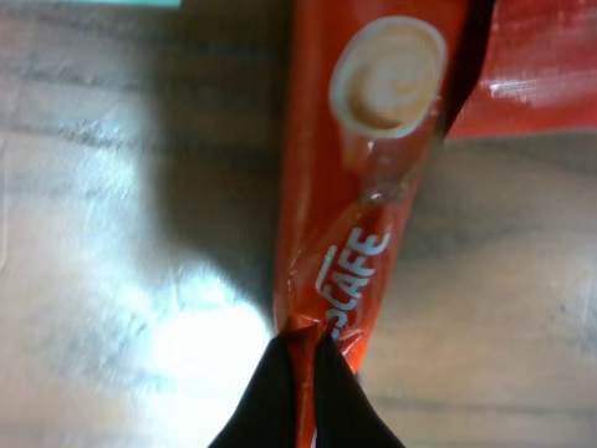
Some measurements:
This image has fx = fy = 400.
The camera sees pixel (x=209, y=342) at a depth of 4.0 in.
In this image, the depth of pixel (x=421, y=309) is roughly 4.0 in.
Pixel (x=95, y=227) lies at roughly 3.2 in from the camera.
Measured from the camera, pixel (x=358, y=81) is 2.7 in away.
